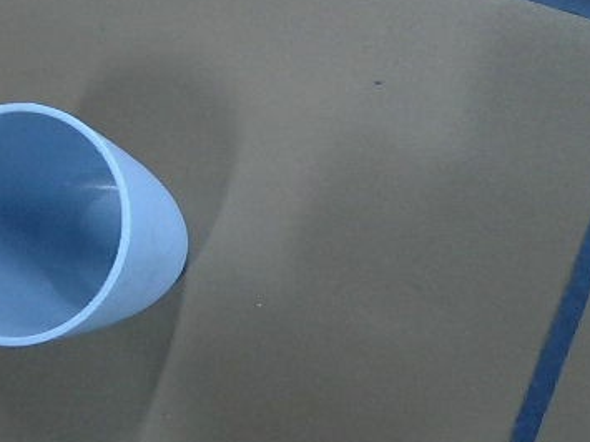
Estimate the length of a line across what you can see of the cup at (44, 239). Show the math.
Physical size ≈ 7.9 cm
Endpoints: (0, 106), (76, 333)
Size in the image = √((76 − 0)² + (333 − 106)²) = 239 px
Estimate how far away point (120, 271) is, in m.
0.242
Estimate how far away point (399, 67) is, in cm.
33.9
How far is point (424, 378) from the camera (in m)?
0.325
